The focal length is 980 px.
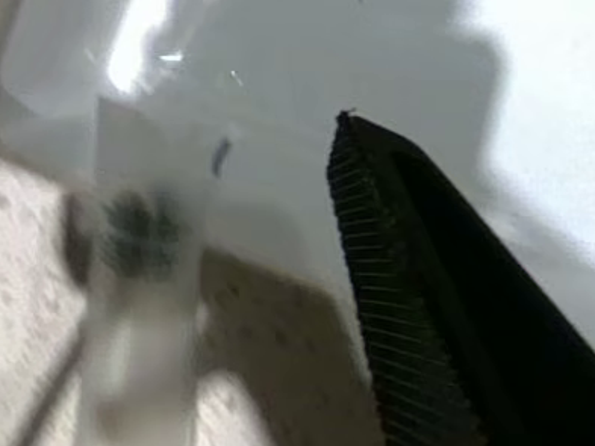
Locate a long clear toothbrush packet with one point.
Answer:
[126,348]

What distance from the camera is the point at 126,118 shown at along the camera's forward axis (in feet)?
0.826

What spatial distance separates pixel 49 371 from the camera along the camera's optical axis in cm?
26.6

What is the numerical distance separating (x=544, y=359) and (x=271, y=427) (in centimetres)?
19.2

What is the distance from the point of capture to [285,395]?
0.876 feet

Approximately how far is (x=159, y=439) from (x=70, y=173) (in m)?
0.078

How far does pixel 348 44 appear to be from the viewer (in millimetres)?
251

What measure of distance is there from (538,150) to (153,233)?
0.321 feet

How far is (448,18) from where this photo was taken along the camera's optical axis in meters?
0.251

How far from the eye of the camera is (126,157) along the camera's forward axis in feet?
0.832

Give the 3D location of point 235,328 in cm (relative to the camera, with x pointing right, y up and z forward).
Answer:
(-1.8, -2.8, 26.3)

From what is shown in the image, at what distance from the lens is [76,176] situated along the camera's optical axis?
254 mm

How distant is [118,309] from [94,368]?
1.9 cm

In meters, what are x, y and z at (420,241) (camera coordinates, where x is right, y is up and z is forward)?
(0.010, -0.002, 0.094)

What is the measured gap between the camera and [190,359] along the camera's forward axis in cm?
26.5
